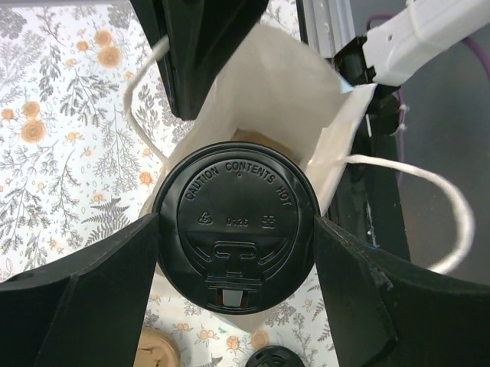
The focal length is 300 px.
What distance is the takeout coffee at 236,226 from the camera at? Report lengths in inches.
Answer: 6 in.
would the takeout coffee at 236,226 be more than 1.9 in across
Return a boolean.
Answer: True
